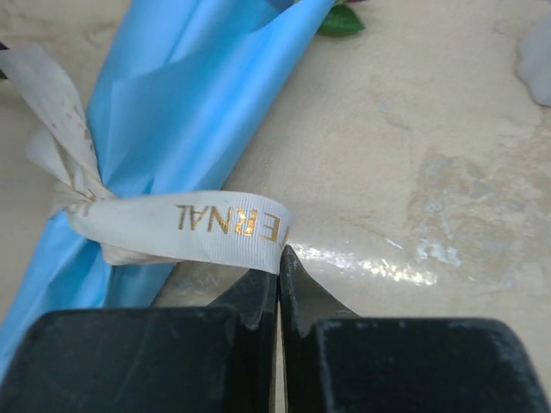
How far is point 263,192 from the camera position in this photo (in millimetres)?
226

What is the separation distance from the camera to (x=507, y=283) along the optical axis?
0.214 metres

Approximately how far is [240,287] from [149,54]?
5.28 inches

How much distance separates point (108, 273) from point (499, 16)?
1.085 feet

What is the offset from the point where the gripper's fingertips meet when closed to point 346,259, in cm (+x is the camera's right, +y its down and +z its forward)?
(4.2, 1.2, 6.7)

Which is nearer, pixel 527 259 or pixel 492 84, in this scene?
pixel 527 259

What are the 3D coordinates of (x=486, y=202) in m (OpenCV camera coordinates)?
(0.138, -0.006, 0.227)

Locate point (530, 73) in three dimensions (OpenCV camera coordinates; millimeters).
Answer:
(179, -100, 241)

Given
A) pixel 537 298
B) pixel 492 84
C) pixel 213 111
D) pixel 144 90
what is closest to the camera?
pixel 144 90

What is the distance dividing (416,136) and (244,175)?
0.124 metres

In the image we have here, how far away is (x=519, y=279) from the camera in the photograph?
0.215 meters

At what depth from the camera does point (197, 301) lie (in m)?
0.208

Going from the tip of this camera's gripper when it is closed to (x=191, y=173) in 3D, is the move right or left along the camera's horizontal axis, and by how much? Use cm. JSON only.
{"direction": "left", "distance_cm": 4.6}

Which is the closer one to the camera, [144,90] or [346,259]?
[144,90]

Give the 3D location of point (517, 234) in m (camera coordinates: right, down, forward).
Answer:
(0.156, 0.015, 0.222)

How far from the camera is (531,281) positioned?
215 millimetres

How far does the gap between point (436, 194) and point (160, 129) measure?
178 mm

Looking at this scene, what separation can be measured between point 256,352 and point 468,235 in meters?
0.214

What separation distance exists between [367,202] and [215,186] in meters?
0.101

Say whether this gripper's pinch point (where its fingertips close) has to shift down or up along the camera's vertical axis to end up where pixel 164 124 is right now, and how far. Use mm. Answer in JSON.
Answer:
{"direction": "up", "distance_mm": 63}

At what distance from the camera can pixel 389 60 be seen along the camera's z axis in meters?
0.253

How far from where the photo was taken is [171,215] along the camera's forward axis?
0.402 ft

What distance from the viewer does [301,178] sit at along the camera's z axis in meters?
0.229

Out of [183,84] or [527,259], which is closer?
[183,84]

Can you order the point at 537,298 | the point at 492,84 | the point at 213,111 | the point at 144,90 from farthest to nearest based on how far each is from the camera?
the point at 492,84 > the point at 537,298 > the point at 213,111 > the point at 144,90

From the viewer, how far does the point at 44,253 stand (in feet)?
0.526

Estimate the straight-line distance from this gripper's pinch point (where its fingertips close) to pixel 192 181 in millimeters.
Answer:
63
